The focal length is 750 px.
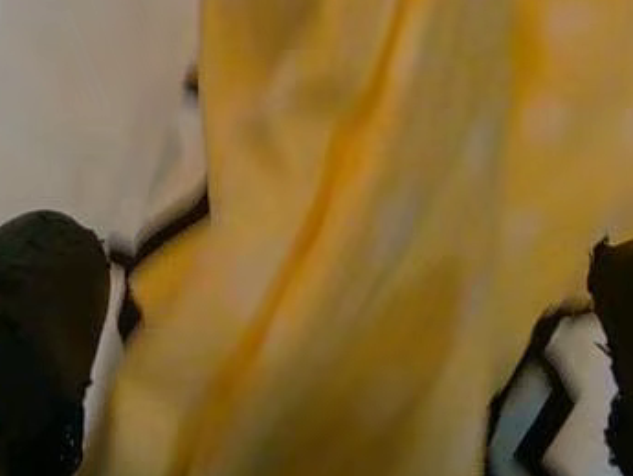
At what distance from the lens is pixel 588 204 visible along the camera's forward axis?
17.8cm

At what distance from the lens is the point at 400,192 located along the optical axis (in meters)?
0.116

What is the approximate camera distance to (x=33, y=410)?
0.244 ft

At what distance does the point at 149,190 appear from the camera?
0.608 ft

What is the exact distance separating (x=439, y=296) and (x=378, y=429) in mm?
25

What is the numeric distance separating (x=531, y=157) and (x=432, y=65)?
2.59 inches

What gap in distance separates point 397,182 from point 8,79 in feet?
0.403

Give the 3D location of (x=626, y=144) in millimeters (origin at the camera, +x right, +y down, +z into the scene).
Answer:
(76, -23, 184)

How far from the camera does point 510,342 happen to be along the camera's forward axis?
170mm

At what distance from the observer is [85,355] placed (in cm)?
8.9

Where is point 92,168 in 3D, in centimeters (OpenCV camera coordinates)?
(-5.7, -1.8, 18.7)

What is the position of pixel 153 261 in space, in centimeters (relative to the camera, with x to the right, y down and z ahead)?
(-3.5, 0.5, 16.1)

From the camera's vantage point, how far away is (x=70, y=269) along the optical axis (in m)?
0.090

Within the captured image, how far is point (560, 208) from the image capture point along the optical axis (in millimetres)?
176

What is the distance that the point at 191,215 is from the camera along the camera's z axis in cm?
15.7
